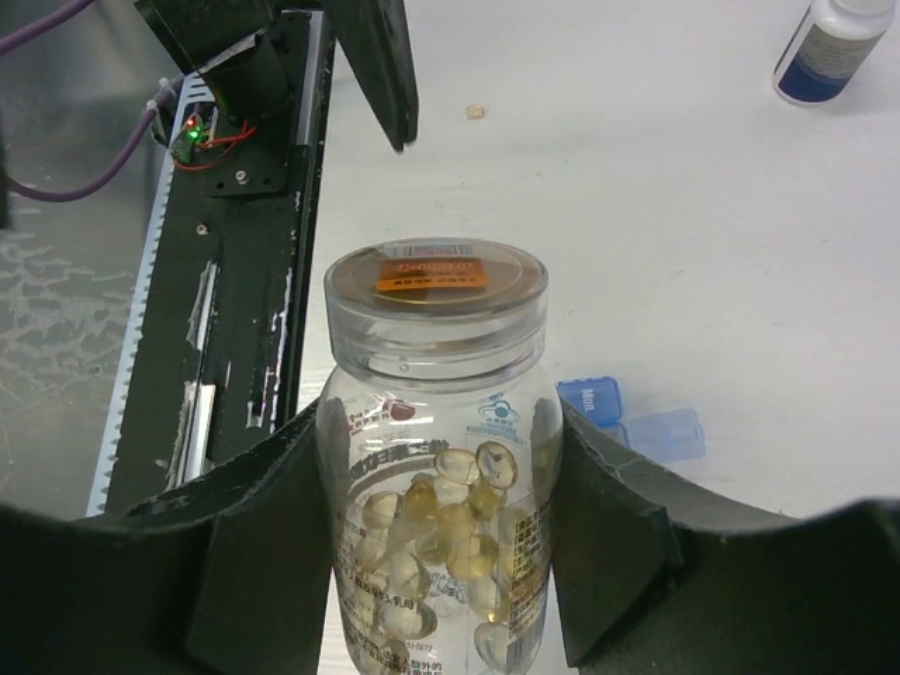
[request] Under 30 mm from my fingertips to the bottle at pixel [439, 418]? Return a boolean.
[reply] false
